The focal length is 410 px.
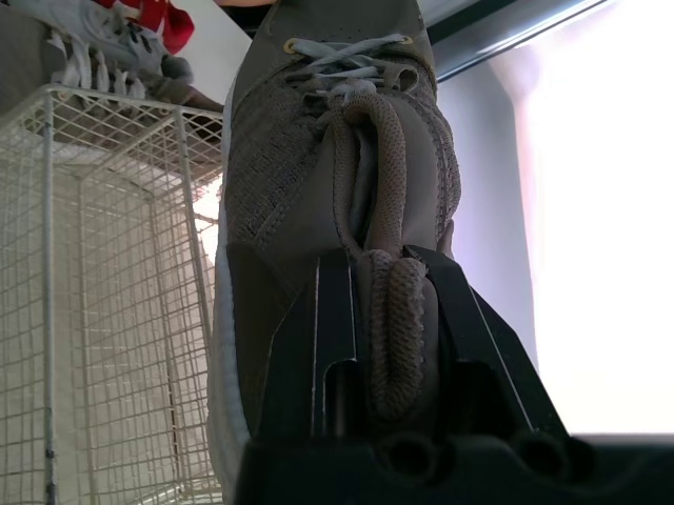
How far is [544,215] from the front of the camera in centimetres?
75.0

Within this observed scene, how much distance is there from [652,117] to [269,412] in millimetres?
821

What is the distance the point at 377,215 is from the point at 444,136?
0.145 feet

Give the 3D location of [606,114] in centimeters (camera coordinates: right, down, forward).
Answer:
(46.2, -23.6, 70.3)

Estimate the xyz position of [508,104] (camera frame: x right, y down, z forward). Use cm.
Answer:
(33.7, -29.1, 81.4)

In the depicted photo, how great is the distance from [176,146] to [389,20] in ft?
0.94

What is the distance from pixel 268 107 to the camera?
0.457 ft

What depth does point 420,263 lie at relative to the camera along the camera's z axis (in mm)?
76

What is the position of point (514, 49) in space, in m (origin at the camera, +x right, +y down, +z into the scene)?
(0.346, -0.397, 0.805)

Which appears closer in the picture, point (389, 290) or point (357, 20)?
point (389, 290)

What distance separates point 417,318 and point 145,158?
0.38 metres

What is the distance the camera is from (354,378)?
2.46 inches

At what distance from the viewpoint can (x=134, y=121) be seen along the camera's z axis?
0.35 meters

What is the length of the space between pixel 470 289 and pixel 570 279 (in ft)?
2.40

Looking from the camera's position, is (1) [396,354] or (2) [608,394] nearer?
(1) [396,354]

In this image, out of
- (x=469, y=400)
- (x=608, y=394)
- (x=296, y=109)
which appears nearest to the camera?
(x=469, y=400)

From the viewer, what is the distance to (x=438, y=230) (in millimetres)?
105

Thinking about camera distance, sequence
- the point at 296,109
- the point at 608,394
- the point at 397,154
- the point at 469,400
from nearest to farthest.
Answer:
1. the point at 469,400
2. the point at 397,154
3. the point at 296,109
4. the point at 608,394

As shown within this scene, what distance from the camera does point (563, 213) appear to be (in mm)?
728

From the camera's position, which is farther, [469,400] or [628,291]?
[628,291]

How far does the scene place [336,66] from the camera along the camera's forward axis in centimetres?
14.6

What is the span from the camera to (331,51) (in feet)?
0.49
